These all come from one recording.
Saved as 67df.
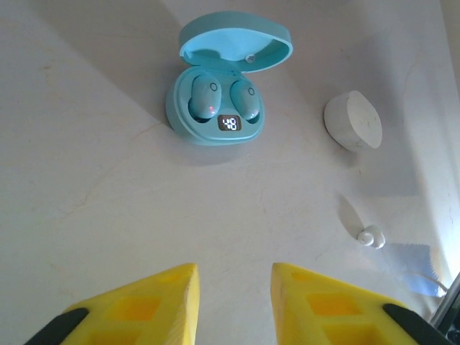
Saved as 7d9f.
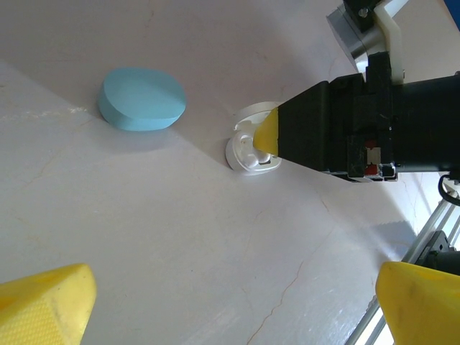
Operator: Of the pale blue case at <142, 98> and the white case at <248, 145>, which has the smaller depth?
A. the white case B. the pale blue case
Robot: B
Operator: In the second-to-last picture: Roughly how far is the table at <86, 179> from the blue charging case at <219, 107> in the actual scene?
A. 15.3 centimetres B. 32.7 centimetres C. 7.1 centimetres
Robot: C
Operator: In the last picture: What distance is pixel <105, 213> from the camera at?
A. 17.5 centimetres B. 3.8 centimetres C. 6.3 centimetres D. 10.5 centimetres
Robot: A
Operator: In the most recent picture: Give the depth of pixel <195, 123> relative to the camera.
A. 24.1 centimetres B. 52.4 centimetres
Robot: A
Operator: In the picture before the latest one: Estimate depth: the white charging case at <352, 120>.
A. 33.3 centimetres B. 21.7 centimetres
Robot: B
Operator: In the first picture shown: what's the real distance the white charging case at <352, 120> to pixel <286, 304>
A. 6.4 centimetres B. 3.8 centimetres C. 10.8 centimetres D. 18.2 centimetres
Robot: D
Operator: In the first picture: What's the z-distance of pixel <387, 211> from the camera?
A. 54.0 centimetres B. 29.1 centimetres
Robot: B
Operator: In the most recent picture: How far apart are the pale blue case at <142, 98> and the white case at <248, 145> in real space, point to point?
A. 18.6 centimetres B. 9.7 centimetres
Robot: B
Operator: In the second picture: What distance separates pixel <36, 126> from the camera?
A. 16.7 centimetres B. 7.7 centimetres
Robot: A
